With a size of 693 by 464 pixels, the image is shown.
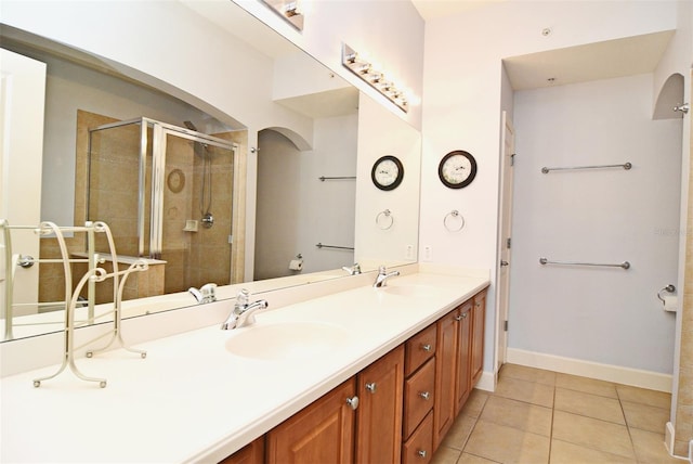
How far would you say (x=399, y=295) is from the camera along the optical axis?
204 centimetres

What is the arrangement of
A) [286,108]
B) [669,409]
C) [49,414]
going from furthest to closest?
[669,409] > [286,108] > [49,414]

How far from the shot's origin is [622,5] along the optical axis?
2334mm

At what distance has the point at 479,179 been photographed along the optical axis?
2.72 m

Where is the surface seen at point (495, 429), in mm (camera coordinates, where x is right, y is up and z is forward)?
(871, -1156, 2182)

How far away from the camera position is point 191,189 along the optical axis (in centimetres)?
121

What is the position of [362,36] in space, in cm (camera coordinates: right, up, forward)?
(9, 112, 213)

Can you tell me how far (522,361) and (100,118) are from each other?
3421 mm

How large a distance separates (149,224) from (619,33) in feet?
9.48

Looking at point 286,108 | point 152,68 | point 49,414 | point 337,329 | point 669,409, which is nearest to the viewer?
point 49,414

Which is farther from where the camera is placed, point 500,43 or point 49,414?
point 500,43

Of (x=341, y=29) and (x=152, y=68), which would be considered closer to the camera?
(x=152, y=68)

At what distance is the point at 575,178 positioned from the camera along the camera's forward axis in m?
3.04

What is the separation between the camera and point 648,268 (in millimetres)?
2816

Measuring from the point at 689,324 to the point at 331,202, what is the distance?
1912 mm

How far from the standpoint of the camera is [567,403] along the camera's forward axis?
2.52 m

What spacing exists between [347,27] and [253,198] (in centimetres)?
114

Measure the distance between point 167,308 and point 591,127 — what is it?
3.30 metres

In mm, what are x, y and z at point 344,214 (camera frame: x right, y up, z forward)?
(-9, 101, 2115)

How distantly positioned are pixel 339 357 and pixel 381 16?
84.0 inches

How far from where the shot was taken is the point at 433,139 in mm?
2895

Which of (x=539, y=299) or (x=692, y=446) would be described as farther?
(x=539, y=299)

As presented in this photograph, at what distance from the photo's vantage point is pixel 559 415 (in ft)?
7.73
